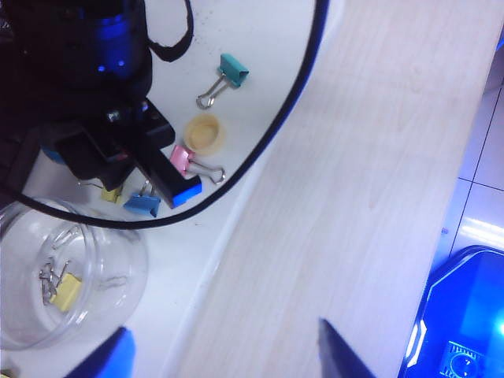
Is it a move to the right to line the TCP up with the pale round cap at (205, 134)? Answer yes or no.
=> No
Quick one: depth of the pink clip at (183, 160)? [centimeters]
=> The camera is separated from the pink clip at (183, 160) by 29.1 cm.
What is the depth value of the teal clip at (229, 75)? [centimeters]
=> Measured from the camera, the teal clip at (229, 75) is 30.3 cm away.
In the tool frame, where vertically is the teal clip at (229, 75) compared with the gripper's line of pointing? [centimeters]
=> Viewed through the wrist-mounted camera, the teal clip at (229, 75) is displaced vertically from the gripper's boresight by 1.8 cm up.
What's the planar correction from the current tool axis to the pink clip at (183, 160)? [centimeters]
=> To line the gripper up with the pink clip at (183, 160) in its own frame, it should move 5.4 cm left and 4.1 cm down.
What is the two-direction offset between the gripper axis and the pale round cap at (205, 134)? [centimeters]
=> The sideways and vertical offset from the gripper's axis to the pale round cap at (205, 134) is 3.7 cm left and 2.3 cm down.
